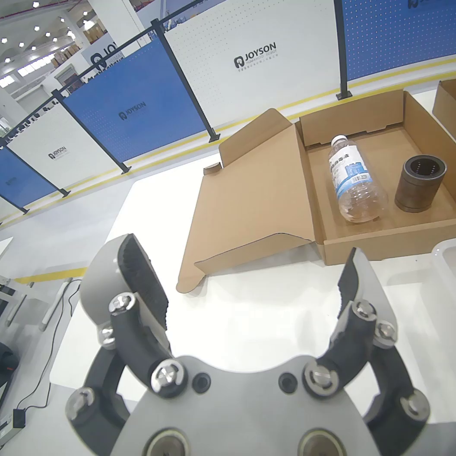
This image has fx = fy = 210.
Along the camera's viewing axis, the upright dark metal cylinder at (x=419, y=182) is 0.263 m out.
